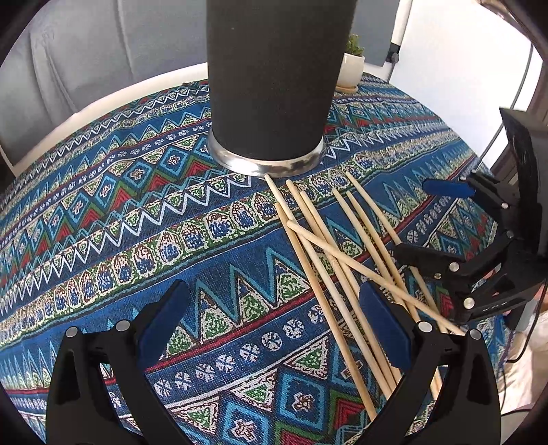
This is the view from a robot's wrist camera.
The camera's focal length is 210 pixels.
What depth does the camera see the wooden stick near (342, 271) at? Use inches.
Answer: 5.0 in
